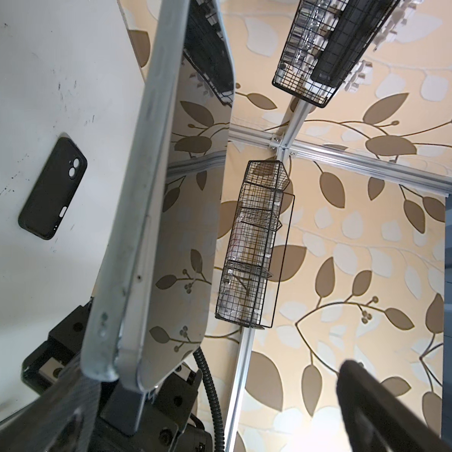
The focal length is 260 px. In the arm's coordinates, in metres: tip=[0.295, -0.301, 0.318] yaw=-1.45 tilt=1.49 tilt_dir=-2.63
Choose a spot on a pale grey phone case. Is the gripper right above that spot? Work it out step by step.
Pale grey phone case: pixel (130, 218)
Spot straight below the gripper: left of the image
Offset right in the image ~ 0.048 m
Offset up in the image ~ 0.015 m
Image right, in the arm's axes = (cos(yaw), sin(yaw)) = (cos(-1.45), sin(-1.45)) = (0.121, -0.993)
Image up, in the arm's axes = (-sin(yaw), cos(yaw)) = (0.993, 0.121)
Move = offset right * image right + offset up * image up = 0.048 * (0.121, -0.993) + 0.015 * (0.993, 0.121) = (0.021, -0.046) m
New position = tip + move = (0.295, -0.301) + (0.021, -0.046) = (0.316, -0.347) m
Distance to move = sqrt(0.021**2 + (-0.046)**2) = 0.051 m
Lined up (within 0.02 m)? 0.051 >= 0.02, so no
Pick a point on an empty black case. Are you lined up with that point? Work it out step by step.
Empty black case: pixel (54, 186)
Spot straight below the gripper: left of the image
Offset right in the image ~ 0.039 m
Offset up in the image ~ -0.328 m
Image right, in the arm's axes = (cos(yaw), sin(yaw)) = (cos(-1.45), sin(-1.45)) = (0.121, -0.993)
Image up, in the arm's axes = (-sin(yaw), cos(yaw)) = (0.993, 0.121)
Move = offset right * image right + offset up * image up = 0.039 * (0.121, -0.993) + (-0.328) * (0.993, 0.121) = (-0.321, -0.078) m
New position = tip + move = (0.295, -0.301) + (-0.321, -0.078) = (-0.026, -0.379) m
Distance to move = sqrt((-0.321)**2 + (-0.078)**2) = 0.330 m
Lined up (within 0.02 m)? 0.330 >= 0.02, so no
